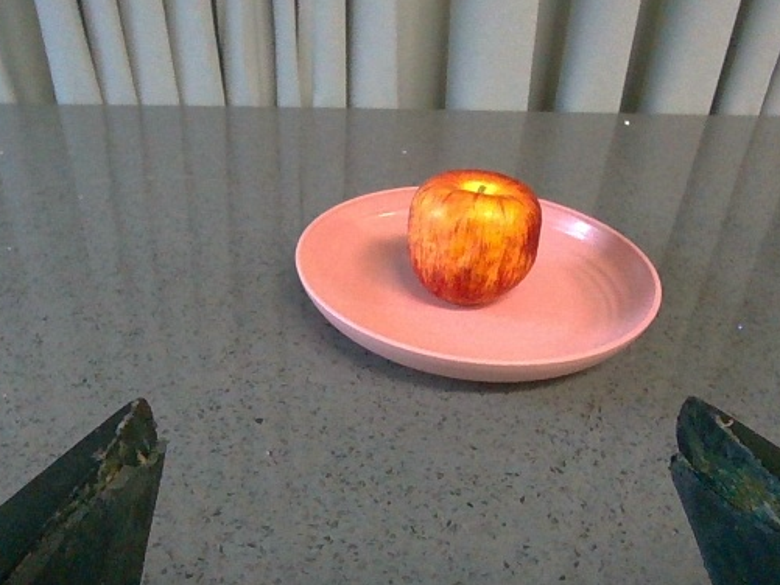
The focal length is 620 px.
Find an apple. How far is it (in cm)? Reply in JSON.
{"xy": [472, 229], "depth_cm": 30.0}
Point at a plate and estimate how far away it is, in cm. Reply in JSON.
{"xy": [587, 299], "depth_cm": 34.3}
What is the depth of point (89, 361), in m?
0.298
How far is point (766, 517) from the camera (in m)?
0.079
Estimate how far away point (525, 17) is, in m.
0.665
